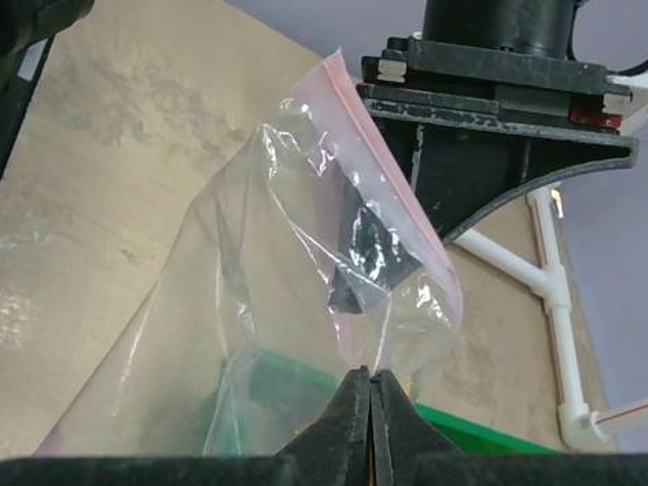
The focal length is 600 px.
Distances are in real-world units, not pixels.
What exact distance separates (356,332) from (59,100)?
0.41 meters

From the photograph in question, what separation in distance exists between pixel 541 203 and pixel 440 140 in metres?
0.68

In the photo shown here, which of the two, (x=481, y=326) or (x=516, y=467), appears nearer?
(x=516, y=467)

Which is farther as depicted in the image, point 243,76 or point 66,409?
point 243,76

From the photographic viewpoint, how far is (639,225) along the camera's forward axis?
820 mm

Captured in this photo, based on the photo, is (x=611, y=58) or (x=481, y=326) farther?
(x=611, y=58)

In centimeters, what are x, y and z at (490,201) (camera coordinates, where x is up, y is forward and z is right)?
(1.5, 21.4, 6.1)

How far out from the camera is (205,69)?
59.5 centimetres

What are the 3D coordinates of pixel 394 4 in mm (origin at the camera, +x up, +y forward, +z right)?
(275, 692, 83)

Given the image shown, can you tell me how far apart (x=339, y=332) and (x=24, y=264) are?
31.7 cm

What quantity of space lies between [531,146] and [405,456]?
0.16 metres

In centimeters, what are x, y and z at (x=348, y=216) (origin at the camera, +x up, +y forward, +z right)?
(0.7, 16.8, 0.7)

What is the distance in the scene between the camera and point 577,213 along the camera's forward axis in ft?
3.02

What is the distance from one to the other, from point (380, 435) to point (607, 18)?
75.8 cm

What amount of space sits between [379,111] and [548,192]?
28.28 inches

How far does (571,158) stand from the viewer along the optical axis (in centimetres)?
20.6

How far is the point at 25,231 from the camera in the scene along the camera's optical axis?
1.367 feet

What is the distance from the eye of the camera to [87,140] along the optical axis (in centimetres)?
47.9

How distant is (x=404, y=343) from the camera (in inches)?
6.18

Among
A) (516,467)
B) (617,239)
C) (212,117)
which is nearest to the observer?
(516,467)

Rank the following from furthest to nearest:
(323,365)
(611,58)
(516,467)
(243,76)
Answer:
(611,58) → (243,76) → (323,365) → (516,467)

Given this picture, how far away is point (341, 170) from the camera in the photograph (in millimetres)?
168

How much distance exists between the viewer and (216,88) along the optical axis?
1.937 ft
